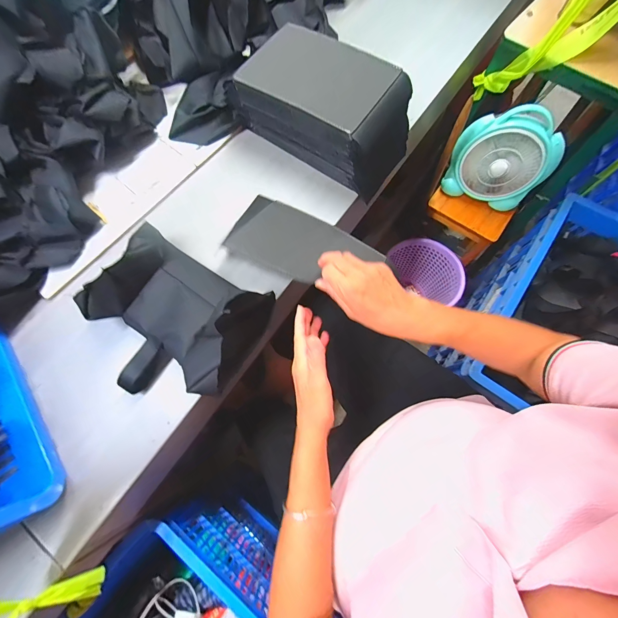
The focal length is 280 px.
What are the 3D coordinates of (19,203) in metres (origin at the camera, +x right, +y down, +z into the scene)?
(-0.439, -0.160, 0.430)

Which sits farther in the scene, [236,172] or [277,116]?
[236,172]

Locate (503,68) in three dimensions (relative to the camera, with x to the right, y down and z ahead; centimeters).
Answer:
(44.6, -55.2, 64.9)

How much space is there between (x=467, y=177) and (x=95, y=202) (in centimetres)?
91.6

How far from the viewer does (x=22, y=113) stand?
44.3 cm

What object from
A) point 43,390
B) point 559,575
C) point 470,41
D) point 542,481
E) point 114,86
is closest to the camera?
point 559,575

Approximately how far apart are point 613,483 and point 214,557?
0.606 metres

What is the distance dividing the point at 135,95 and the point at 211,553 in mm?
861

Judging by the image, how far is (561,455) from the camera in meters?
0.217

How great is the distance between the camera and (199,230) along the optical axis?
1.607 ft

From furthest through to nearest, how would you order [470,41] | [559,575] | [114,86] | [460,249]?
[460,249] → [470,41] → [114,86] → [559,575]

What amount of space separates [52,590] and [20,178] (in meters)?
0.568

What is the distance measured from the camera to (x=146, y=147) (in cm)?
54.4

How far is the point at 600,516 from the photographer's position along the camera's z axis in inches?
6.63

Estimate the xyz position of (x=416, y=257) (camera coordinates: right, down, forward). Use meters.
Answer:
(0.396, -0.189, 1.042)

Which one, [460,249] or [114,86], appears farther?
[460,249]

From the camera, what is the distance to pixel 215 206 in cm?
50.8

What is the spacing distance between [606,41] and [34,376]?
1198 mm

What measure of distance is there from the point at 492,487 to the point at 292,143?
1.786 ft

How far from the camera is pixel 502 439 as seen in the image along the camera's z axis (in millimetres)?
287

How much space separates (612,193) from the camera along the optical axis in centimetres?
89.2

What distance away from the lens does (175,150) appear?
540 mm

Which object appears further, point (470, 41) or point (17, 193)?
point (470, 41)
